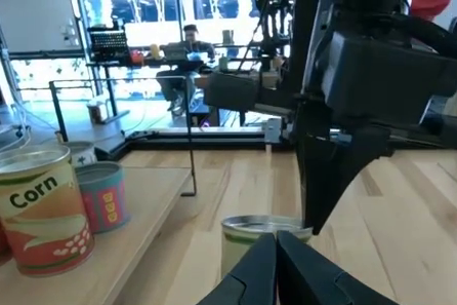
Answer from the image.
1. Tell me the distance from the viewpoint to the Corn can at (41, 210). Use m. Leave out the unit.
0.268
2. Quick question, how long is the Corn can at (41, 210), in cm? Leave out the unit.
11.3
